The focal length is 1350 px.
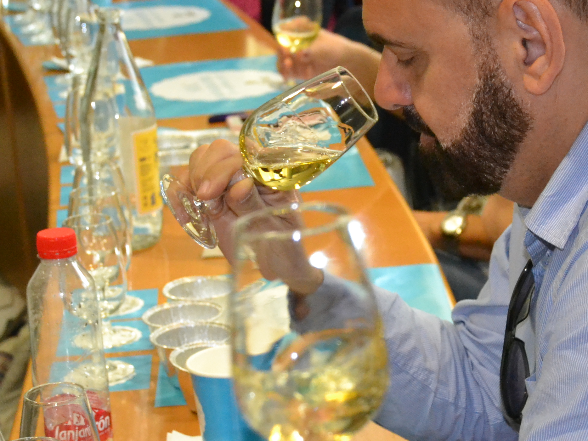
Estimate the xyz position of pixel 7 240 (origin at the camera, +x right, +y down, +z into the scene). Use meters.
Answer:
(-0.78, 0.05, 3.77)

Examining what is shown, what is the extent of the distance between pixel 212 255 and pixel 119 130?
0.35 m

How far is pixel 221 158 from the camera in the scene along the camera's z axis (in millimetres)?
1720

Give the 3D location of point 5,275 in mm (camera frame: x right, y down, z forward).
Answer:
(-822, 157, 3939)

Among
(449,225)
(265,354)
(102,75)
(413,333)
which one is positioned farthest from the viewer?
(449,225)

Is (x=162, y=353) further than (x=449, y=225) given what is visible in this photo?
No

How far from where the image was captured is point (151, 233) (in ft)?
7.33

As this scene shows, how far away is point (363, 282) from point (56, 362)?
867 millimetres

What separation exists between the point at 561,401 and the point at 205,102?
189 centimetres

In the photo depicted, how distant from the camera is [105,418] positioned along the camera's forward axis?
1.55 m

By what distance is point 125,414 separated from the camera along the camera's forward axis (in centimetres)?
168

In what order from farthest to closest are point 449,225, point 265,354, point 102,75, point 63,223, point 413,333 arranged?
point 449,225
point 102,75
point 63,223
point 413,333
point 265,354

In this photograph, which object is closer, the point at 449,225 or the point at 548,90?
the point at 548,90

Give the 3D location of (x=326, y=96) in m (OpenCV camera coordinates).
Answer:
(0.04, -0.16, 1.75)

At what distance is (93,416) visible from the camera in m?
1.49

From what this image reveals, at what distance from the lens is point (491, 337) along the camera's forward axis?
67.0 inches

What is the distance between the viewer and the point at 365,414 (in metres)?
0.94

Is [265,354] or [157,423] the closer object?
[265,354]

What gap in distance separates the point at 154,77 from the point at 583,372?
2.14 meters

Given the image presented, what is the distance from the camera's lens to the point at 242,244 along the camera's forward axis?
90 cm

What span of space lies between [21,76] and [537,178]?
202 cm

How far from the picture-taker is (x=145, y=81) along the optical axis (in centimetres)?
310

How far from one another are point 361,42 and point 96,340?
2.42 m
